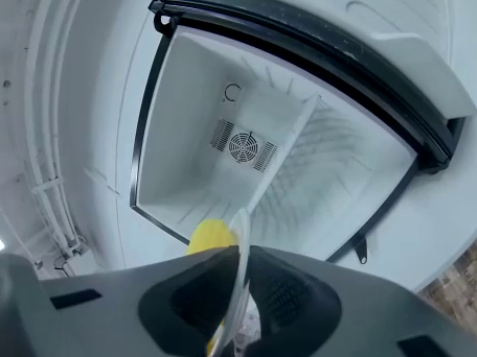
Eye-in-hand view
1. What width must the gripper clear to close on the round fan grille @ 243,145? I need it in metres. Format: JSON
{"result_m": 0.076}
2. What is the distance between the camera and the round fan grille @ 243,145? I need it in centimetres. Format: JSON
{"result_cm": 42.5}
